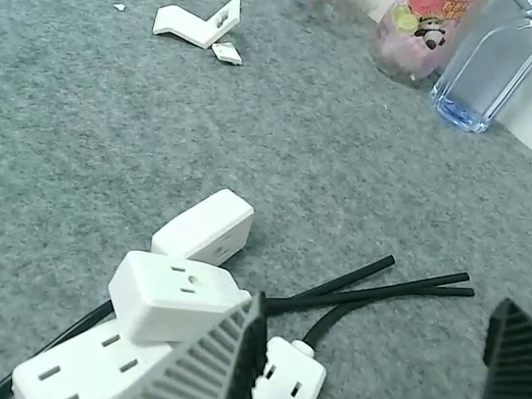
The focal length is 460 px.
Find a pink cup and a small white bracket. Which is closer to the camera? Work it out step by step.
Pink cup: pixel (423, 12), depth ≈ 31.5 cm
Small white bracket: pixel (198, 23), depth ≈ 28.4 cm
Depths: 28.4 < 31.5
Closer: small white bracket
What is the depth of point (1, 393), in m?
0.14
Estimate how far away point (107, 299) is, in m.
0.17
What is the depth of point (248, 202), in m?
0.22
